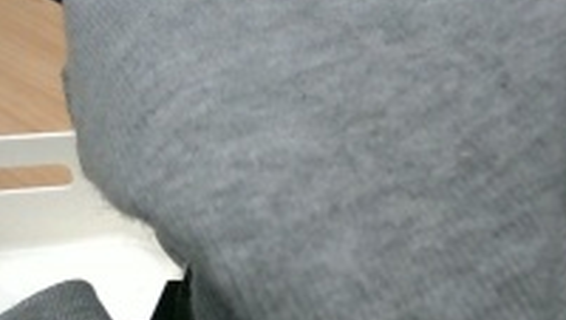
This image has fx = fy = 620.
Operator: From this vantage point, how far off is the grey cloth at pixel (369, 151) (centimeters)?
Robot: 6.6cm.
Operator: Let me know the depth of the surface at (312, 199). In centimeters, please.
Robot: 6.4cm.
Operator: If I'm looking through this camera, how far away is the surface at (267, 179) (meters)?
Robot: 0.065m.
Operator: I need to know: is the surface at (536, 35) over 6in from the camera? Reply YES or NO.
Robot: NO.
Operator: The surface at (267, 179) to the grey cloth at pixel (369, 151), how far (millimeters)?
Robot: 11mm.
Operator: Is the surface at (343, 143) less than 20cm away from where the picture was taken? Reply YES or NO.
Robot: YES.
